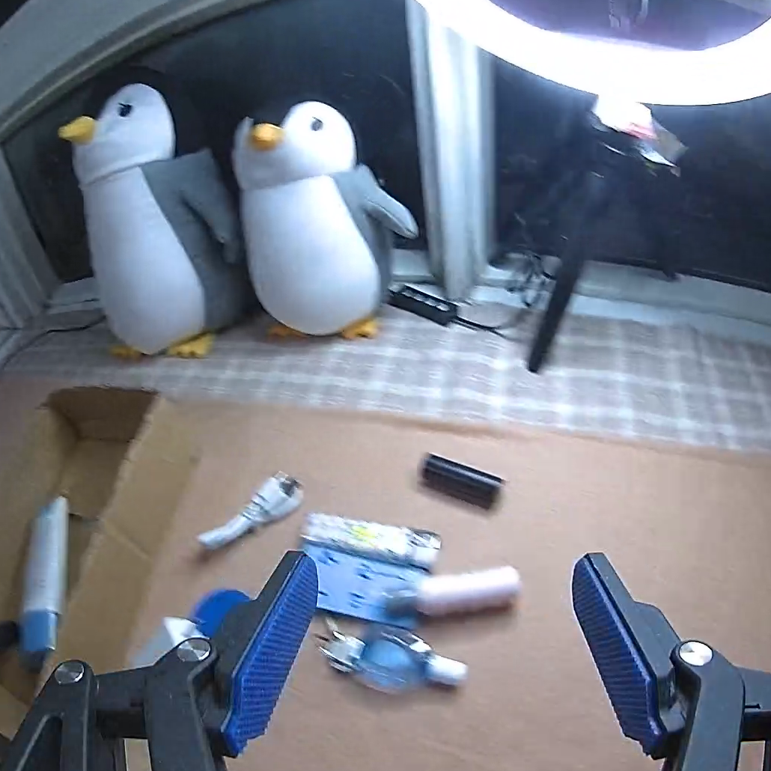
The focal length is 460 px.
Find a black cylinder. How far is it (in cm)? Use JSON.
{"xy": [462, 481], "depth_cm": 28.3}
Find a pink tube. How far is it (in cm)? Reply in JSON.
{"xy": [475, 590], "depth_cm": 23.3}
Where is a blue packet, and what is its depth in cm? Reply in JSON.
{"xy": [367, 564], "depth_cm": 25.9}
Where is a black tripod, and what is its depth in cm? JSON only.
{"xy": [561, 279], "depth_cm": 31.6}
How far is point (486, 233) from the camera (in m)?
0.40
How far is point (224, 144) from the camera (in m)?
0.36
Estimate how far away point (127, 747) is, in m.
0.19
